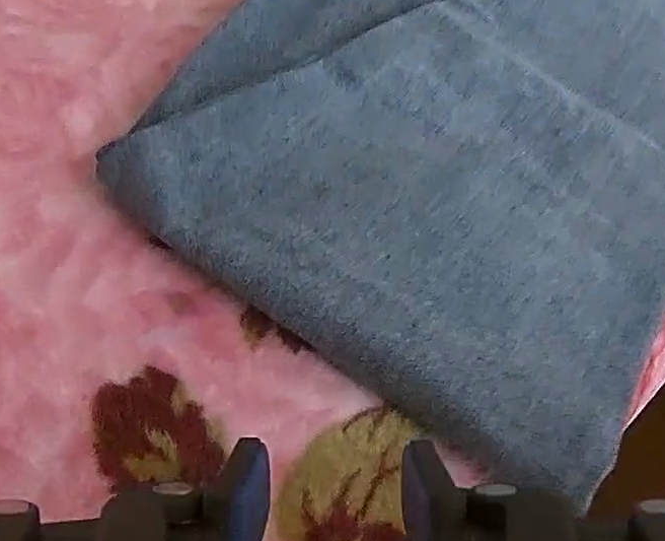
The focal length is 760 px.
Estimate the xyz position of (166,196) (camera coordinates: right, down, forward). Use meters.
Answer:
(-0.061, -0.027, 0.275)

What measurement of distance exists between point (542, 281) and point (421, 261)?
0.05 metres

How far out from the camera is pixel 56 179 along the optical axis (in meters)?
0.29

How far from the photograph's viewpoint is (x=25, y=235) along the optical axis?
0.27 meters

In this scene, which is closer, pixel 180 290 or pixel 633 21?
pixel 180 290

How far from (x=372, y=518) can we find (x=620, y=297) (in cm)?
15.2

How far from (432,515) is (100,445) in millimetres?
151

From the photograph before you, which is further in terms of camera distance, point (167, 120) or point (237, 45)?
point (237, 45)

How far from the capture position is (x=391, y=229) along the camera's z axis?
29.7 cm

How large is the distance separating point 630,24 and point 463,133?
18.8 centimetres

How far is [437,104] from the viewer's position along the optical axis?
0.36m

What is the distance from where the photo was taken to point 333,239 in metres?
0.29

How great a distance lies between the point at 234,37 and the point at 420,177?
112 mm

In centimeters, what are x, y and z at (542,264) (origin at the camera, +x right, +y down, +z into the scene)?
(8.8, -0.3, 31.0)

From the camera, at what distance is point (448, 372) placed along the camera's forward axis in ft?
0.85

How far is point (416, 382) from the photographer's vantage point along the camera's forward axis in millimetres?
256

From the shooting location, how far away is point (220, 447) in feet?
0.78

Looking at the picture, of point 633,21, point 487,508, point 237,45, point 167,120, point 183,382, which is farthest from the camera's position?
point 633,21

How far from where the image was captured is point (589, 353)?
28.7 cm

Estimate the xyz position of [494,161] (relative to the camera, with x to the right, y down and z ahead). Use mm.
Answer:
(75, -51, 345)

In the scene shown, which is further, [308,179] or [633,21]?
[633,21]

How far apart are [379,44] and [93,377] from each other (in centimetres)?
21.9

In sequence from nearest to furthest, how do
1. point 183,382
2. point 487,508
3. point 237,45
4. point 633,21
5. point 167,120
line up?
point 487,508 < point 183,382 < point 167,120 < point 237,45 < point 633,21
